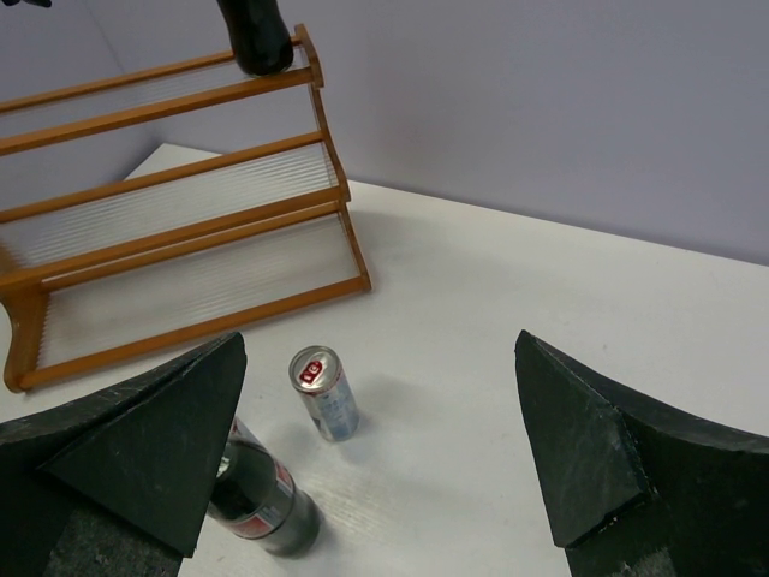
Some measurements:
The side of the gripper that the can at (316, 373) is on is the left.
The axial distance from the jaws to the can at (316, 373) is 149 mm.
